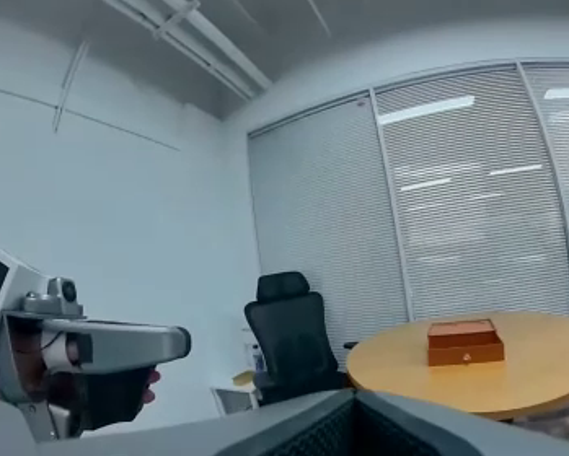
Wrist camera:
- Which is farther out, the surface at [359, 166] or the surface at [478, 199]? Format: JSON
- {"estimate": "surface at [359, 166]"}
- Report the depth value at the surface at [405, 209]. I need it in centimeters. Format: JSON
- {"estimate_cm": 145}
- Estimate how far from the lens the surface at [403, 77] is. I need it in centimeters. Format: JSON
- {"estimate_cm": 154}
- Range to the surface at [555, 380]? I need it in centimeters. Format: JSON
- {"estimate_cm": 26}
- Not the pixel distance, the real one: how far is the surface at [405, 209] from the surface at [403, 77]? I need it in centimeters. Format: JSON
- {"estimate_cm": 99}
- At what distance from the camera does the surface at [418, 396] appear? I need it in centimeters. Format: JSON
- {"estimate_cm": 44}
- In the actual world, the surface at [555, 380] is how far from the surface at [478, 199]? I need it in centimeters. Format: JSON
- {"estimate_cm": 123}
